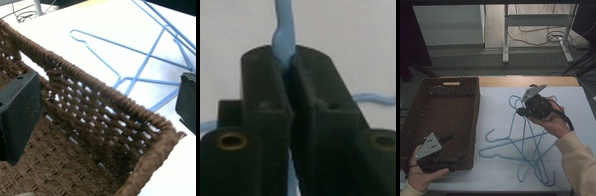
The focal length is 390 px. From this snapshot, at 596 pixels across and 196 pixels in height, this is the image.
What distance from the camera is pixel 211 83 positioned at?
0.240m

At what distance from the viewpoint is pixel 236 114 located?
8.9 centimetres

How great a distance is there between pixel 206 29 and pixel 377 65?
0.384 feet

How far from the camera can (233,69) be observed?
24.6 centimetres

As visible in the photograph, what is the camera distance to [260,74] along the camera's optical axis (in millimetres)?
94

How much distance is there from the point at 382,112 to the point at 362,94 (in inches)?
0.66

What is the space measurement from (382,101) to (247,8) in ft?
0.355

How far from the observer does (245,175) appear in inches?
2.52

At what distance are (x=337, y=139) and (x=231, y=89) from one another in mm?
171

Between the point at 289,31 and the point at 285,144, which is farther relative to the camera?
the point at 289,31

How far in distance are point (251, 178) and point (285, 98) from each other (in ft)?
0.085

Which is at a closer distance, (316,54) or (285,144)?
(285,144)

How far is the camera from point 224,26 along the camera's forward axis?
0.830ft

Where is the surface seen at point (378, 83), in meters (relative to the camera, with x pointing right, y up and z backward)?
(0.053, 0.010, -0.269)

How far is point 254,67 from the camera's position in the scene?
0.321ft

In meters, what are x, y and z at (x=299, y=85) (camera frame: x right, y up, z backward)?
(0.000, 0.003, -0.092)

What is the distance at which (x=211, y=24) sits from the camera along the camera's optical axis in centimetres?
25.1

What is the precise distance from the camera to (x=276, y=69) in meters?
0.098

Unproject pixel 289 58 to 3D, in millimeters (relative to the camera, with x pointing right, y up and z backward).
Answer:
(-3, 11, -108)

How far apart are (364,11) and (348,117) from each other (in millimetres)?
216

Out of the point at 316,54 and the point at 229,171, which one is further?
the point at 316,54
